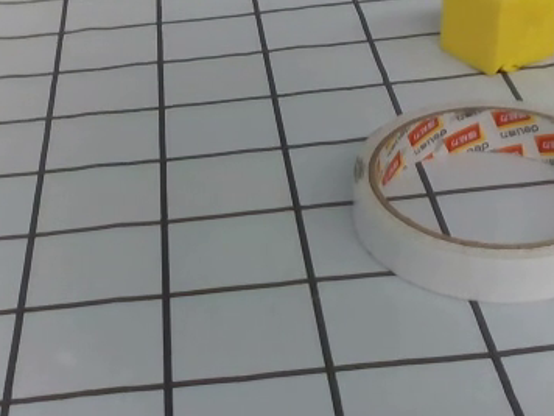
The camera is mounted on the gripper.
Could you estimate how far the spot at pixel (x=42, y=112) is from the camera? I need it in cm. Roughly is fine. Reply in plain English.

The distance between the lens and the spot at pixel (x=42, y=112) is 41 cm.

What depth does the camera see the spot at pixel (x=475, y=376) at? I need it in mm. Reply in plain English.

In camera coordinates, the spot at pixel (x=475, y=376) has a depth of 280 mm.

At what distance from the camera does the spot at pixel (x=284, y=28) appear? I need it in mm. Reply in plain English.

The camera sees the spot at pixel (x=284, y=28) at a depth of 469 mm.

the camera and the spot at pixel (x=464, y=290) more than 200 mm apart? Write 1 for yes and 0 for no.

1

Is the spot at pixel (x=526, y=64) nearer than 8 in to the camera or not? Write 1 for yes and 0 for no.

0

